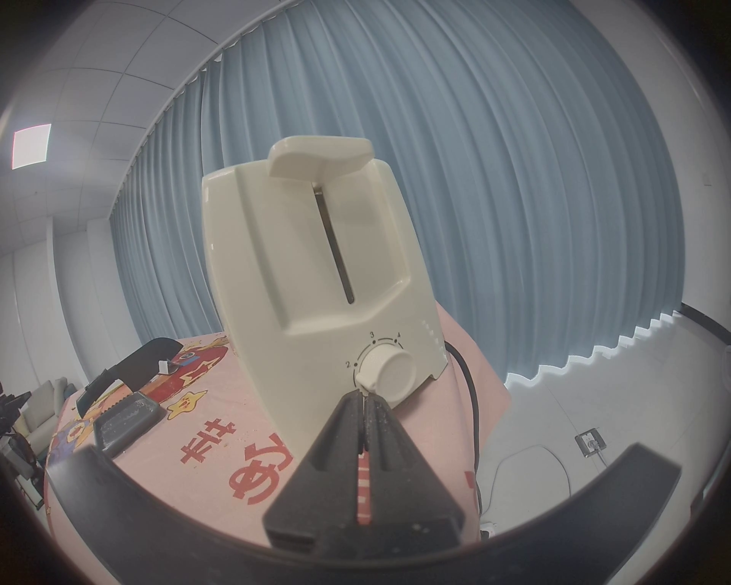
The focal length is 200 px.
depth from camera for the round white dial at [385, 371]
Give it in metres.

Depth: 0.091 metres.

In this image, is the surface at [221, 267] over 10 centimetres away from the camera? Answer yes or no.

No.

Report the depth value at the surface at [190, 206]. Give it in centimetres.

It's 103.6 centimetres away.

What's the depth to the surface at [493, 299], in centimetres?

That's 81.3 centimetres.

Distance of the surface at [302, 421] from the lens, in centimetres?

Close to 8.5 centimetres.

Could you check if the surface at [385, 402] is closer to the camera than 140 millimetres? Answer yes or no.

Yes.

